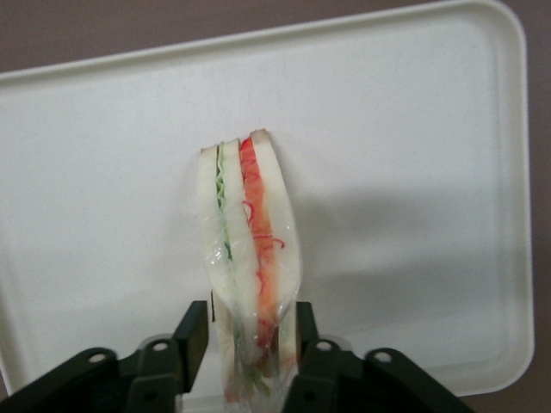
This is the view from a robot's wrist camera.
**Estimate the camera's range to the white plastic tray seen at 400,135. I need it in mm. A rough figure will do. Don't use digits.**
two hundred twenty-one millimetres

